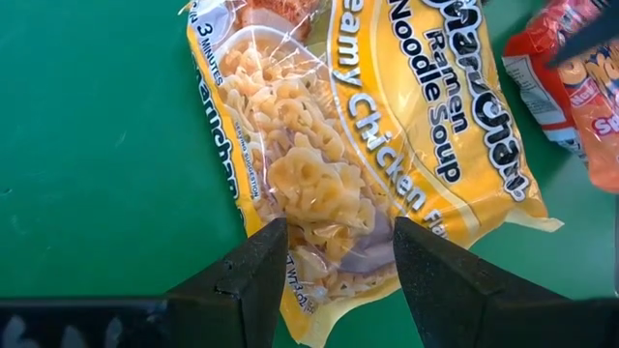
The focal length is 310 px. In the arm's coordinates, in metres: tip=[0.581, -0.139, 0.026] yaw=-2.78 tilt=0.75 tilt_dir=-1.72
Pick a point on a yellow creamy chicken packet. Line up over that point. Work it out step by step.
Yellow creamy chicken packet: pixel (377, 126)
Spot straight below the gripper: (339, 232)
Gap right in the picture ≈ 0.011 m
Gap up in the picture ≈ 0.038 m
Picture right, in the arm's axes = (cos(yaw), sin(yaw)) = (cos(-2.78), sin(-2.78)) = (-0.935, -0.354)
Picture up, in the arm's axes = (-sin(yaw), cos(yaw)) = (0.354, -0.935)
Move = gap right * picture right + gap up * picture up = 0.011 * (-0.935, -0.354) + 0.038 * (0.354, -0.935) = (0.003, -0.039) m
Target = tip + move = (0.581, -0.139) + (0.003, -0.039) = (0.584, -0.178) m
Length of the move = sqrt(0.003^2 + (-0.039)^2) = 0.039 m
Lined up before moving (within 0.02 m)? 0.039 >= 0.02, so no
